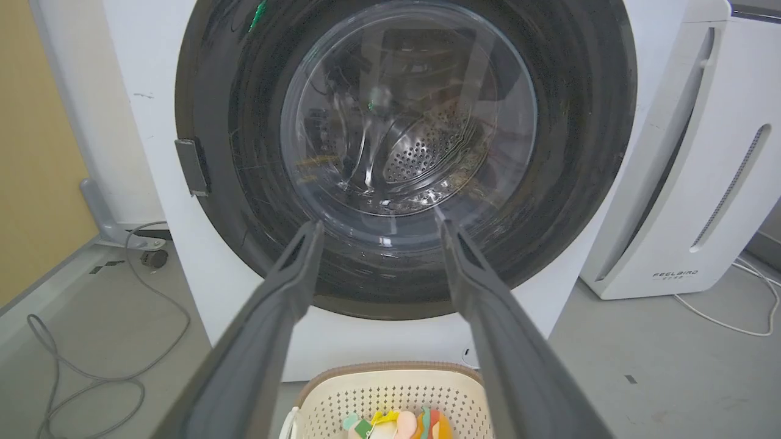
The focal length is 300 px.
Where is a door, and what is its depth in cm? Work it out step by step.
Pixel: (579, 153)
Opposite edges: (198, 160), (621, 160)
Apparent span = 621 - 198 = 423 px
Actual span ≈ 46.4 cm
Distance = focal length * actual span / apparent span = 300 * 46.4 / 423 = 32.9 cm
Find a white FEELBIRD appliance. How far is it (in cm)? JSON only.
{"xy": [702, 182], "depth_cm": 59.5}
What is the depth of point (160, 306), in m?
0.738
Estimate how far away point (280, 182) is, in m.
0.361
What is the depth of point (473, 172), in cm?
41.9
